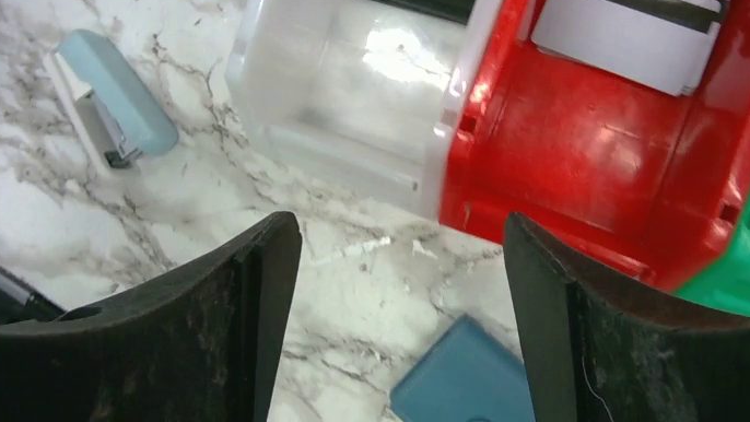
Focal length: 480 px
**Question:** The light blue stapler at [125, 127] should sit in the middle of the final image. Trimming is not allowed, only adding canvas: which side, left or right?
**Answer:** left

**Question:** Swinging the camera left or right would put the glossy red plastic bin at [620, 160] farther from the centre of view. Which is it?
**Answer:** left

